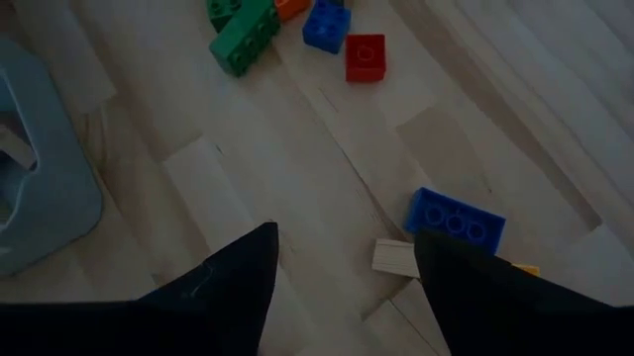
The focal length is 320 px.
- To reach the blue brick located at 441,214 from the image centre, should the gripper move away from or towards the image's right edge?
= towards
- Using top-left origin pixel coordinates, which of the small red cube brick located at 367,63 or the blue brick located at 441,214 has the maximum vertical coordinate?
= the blue brick
